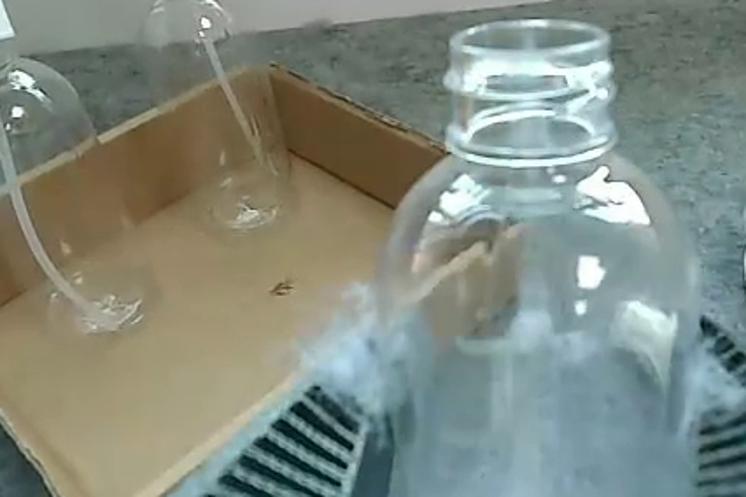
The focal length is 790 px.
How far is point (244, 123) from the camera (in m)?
0.293
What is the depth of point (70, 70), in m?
0.435
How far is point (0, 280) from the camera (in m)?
0.289
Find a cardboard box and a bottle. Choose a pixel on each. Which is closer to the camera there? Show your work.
Cardboard box: pixel (119, 415), depth ≈ 25.4 cm
Bottle: pixel (237, 158), depth ≈ 30.1 cm
Comparison: 25.4 < 30.1
Closer to the camera: cardboard box
